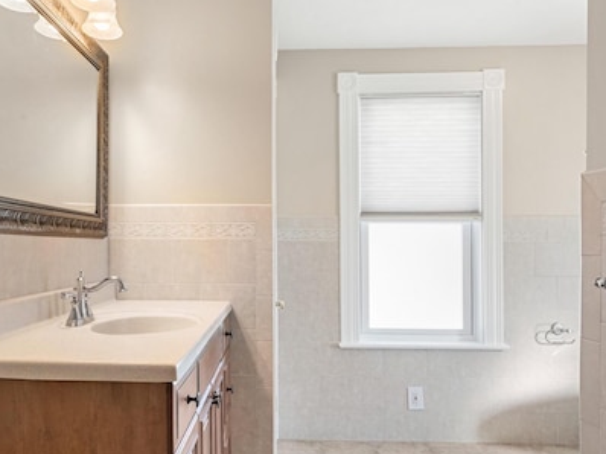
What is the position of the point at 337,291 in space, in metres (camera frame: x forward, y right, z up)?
(2.80, 0.19, -0.39)

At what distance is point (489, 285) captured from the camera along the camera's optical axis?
286cm

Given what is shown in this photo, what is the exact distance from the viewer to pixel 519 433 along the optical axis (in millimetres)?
2842

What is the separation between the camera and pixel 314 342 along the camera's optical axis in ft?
9.09

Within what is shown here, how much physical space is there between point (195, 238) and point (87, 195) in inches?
19.5

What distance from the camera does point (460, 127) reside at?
2.91 meters

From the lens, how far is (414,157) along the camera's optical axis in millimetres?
2898

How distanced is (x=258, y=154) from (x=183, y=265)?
60 centimetres

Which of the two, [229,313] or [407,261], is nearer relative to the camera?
[229,313]

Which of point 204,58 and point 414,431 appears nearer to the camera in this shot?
point 204,58

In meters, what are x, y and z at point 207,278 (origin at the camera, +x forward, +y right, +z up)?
(2.02, -0.43, -0.23)

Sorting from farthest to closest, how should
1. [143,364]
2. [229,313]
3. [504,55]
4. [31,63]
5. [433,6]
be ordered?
[504,55]
[433,6]
[229,313]
[31,63]
[143,364]

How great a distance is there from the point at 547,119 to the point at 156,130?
2.27m

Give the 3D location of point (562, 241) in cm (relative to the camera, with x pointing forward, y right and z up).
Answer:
(291, 148, -9)

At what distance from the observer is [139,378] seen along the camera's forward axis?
2.91ft

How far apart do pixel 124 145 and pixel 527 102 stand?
2.32 metres

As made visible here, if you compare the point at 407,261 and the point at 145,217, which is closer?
the point at 145,217

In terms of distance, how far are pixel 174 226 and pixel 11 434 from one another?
123 centimetres

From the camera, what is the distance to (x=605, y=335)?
1.28 m

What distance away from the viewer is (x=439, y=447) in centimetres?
275

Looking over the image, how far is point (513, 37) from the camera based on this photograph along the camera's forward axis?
112 inches

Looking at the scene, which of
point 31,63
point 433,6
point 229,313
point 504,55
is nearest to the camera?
point 31,63

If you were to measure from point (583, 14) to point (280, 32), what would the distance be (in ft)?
5.15
